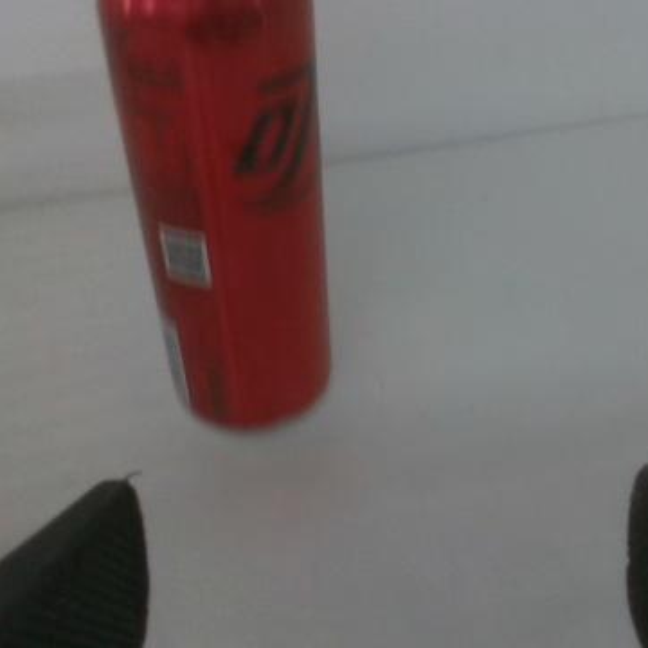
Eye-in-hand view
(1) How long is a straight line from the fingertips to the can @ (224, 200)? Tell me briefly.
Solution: Measured at the fingertips, my distance to the can @ (224, 200) is 126 mm.
